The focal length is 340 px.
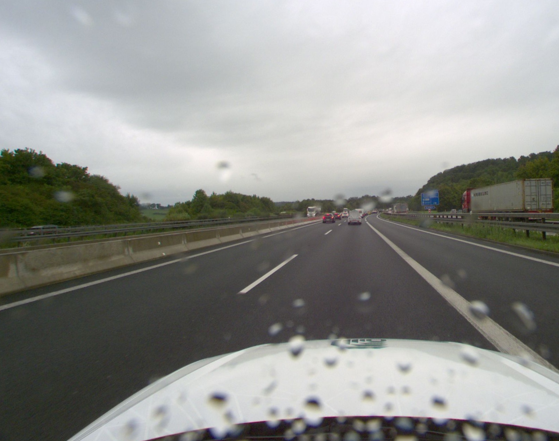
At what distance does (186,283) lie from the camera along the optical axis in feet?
27.3

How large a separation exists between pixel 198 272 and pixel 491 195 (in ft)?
100

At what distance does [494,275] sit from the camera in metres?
7.03

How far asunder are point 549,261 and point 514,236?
595cm

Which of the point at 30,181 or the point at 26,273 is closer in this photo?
the point at 26,273

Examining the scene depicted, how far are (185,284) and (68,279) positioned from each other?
3.28 m

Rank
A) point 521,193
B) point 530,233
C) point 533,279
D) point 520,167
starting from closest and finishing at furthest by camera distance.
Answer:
point 533,279
point 530,233
point 521,193
point 520,167

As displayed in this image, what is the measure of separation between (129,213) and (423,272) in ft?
241

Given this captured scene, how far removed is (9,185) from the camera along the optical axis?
57.3 metres

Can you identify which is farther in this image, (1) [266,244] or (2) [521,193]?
(2) [521,193]

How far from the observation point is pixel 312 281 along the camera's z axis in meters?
7.65

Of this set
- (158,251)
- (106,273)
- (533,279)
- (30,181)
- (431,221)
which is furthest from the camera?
(30,181)

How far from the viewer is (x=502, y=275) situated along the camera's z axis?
696 cm

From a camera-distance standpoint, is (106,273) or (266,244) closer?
(106,273)

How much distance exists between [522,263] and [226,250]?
37.7 feet

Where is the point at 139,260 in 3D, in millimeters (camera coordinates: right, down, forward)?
(-4320, 1261, 12396)

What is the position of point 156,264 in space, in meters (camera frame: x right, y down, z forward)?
(-3.68, 1.37, 11.98)

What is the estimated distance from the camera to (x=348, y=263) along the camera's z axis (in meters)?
10.1

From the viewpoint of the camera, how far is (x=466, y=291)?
19.2 feet

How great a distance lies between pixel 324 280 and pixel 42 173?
68396 mm

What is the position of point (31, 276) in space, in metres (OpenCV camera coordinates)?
(-5.25, 1.20, 8.98)

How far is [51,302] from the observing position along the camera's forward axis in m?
7.36

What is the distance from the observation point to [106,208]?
71.4 metres
